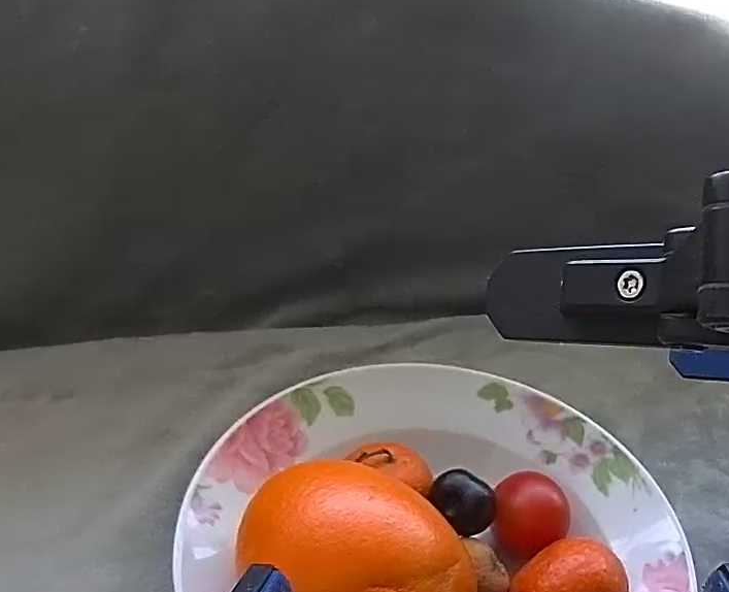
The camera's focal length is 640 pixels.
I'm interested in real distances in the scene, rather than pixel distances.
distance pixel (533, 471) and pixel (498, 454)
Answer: 16 millimetres.
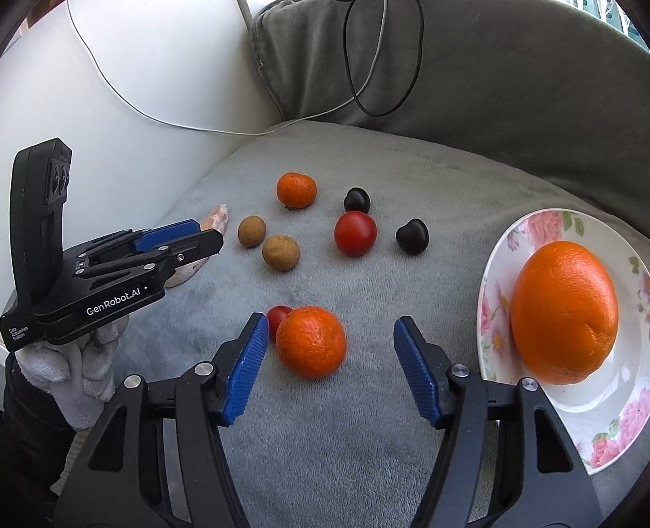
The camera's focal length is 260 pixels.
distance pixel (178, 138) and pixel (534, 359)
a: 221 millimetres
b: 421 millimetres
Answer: b: 421 millimetres
